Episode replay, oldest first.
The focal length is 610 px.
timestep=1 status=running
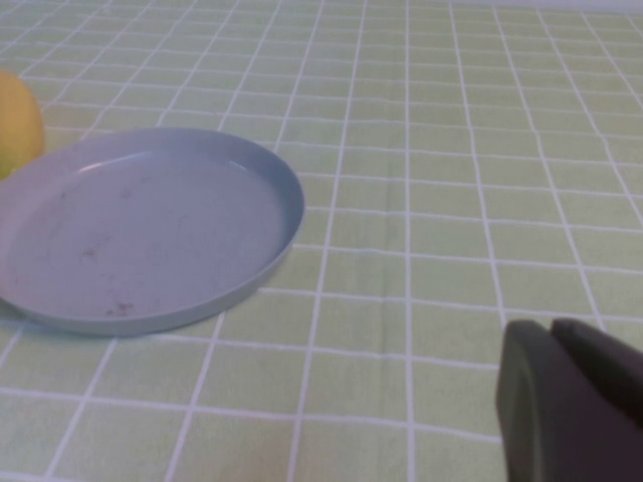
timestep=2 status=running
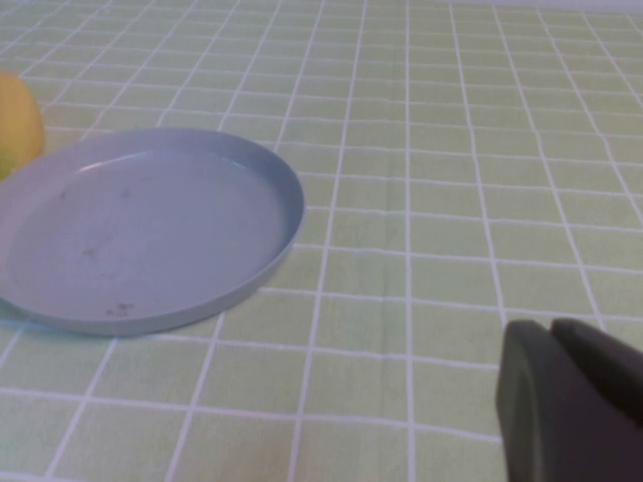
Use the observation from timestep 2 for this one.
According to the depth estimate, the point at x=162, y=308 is 12.6 inches from the camera.
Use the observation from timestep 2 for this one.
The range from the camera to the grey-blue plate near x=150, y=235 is 14.6 inches.
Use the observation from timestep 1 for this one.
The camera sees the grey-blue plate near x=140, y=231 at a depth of 14.7 inches.
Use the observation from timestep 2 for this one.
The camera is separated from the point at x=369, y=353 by 12.0 inches.
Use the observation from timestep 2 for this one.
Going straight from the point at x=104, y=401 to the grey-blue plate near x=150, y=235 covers 4.8 inches.
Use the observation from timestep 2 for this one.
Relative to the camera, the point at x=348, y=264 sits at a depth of 14.2 inches.
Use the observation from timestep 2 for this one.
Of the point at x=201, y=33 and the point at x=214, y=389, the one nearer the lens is the point at x=214, y=389.
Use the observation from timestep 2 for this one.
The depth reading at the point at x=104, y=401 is 10.9 inches.
